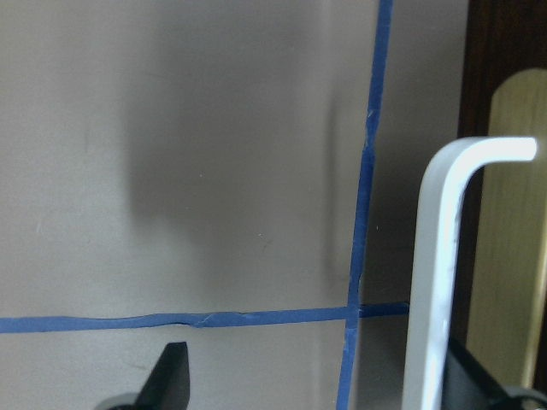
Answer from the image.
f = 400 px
The depth at the spot at pixel (157, 250) is 257 millimetres.
The spot at pixel (263, 72) appears at a camera distance of 254 millimetres.
The z-distance from the camera to the spot at pixel (337, 266) is 292 millimetres.
The camera's distance to the spot at pixel (149, 355) comes out to 268 millimetres.
Of the spot at pixel (346, 352) and the spot at pixel (47, 371), the one nearer the lens is the spot at pixel (47, 371).
The depth at the spot at pixel (391, 116) is 282 millimetres.
A straight line from the spot at pixel (157, 250) to the spot at pixel (263, 72) would be 134 millimetres long.
